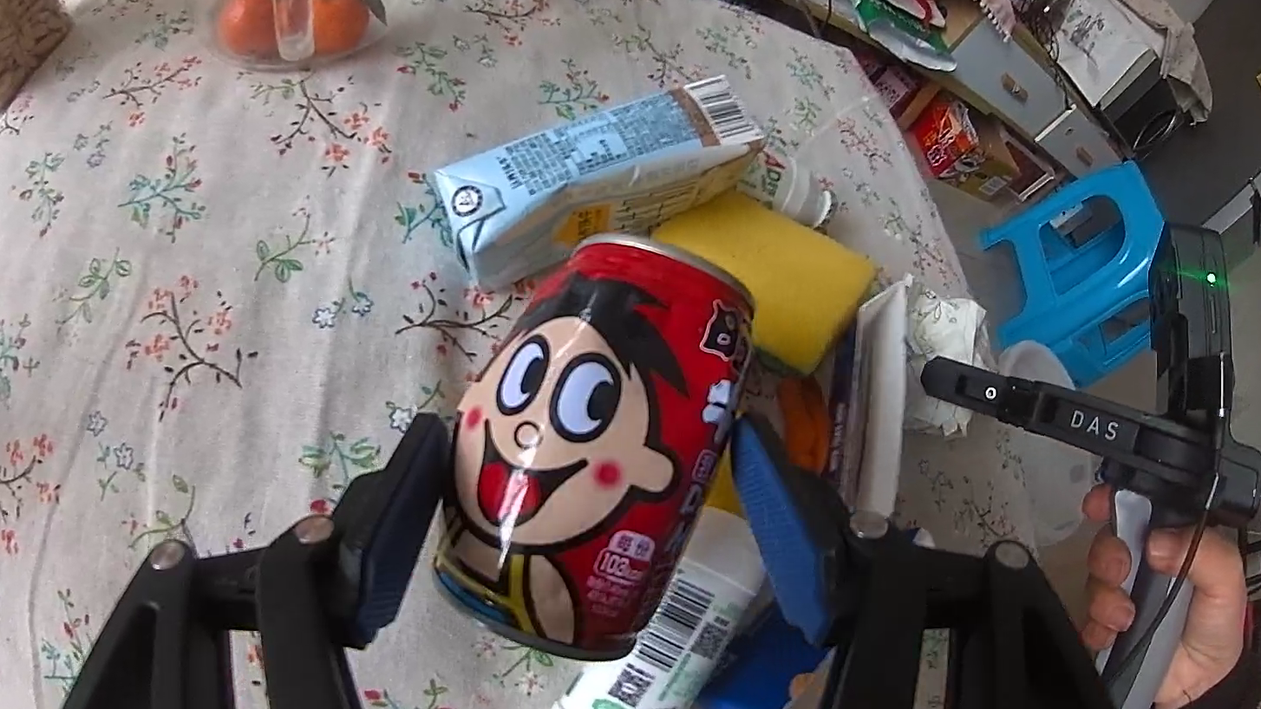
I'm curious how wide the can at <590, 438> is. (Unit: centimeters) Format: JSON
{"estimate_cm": 5.1}
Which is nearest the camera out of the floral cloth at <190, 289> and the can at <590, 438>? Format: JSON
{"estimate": "can"}
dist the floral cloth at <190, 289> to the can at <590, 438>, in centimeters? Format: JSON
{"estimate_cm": 16.8}
